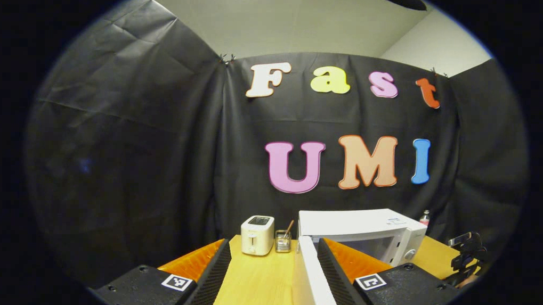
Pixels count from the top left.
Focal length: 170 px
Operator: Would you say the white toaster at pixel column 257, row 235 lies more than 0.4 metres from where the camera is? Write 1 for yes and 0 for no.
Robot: 1
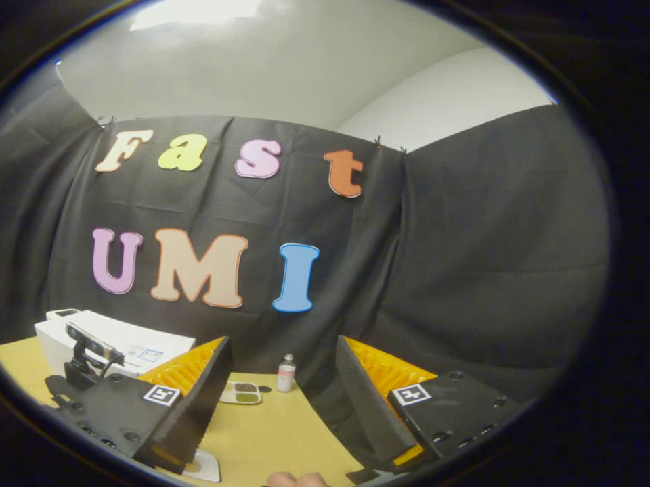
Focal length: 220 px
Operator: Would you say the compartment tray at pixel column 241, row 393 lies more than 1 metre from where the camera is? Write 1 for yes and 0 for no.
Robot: 0
